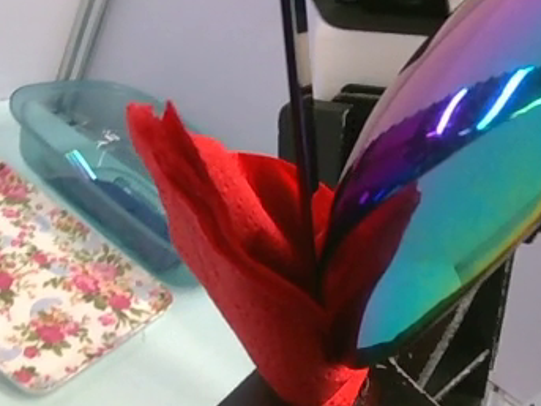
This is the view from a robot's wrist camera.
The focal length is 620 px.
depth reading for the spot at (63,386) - 23 inches
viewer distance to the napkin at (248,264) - 4 inches
